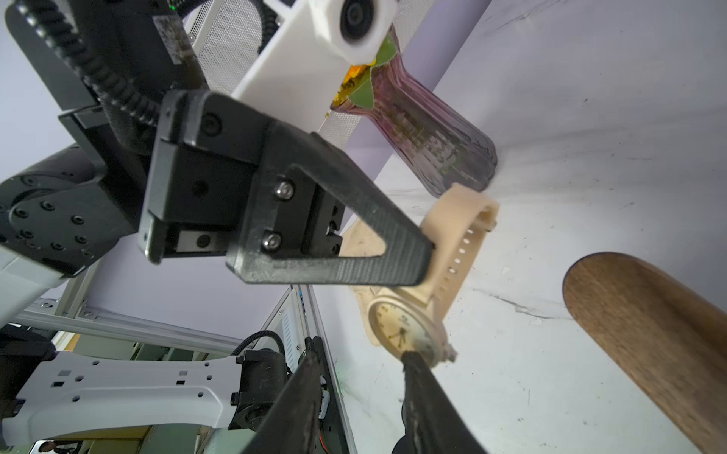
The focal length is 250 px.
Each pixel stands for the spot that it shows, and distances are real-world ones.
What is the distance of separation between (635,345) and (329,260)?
0.170 m

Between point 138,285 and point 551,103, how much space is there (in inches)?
31.53

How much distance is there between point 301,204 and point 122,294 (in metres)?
0.667

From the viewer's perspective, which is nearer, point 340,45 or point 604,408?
point 340,45

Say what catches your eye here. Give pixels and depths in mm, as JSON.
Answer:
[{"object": "beige watch", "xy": [401, 333], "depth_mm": 94}]

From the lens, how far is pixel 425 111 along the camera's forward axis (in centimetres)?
28.2

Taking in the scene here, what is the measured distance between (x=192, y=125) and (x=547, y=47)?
0.461m

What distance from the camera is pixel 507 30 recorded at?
0.430 metres

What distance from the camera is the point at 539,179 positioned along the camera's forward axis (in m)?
0.292

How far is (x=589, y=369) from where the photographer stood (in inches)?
7.96

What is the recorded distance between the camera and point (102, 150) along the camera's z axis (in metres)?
0.145

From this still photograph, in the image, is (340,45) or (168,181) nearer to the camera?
(168,181)

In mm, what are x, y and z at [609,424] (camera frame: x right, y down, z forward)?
(181, 137, 184)

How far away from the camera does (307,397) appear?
2.99 inches

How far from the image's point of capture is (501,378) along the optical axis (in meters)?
0.245

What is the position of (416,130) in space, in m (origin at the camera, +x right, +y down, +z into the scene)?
(0.065, -0.096, 0.289)

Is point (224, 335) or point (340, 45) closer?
point (340, 45)

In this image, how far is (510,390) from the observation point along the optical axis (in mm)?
235
